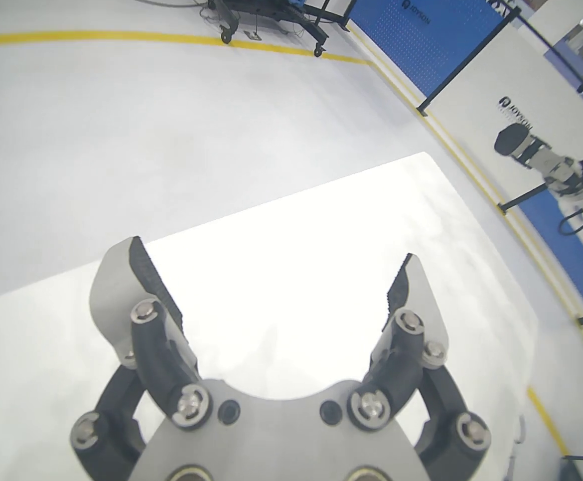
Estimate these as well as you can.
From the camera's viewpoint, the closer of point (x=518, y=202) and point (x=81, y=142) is point (x=81, y=142).
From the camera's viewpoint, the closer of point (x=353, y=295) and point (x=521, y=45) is point (x=353, y=295).
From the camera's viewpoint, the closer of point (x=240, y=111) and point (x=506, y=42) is point (x=240, y=111).
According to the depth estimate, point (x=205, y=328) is 23 centimetres from the camera.
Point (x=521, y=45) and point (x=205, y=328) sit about 337 centimetres from each other.
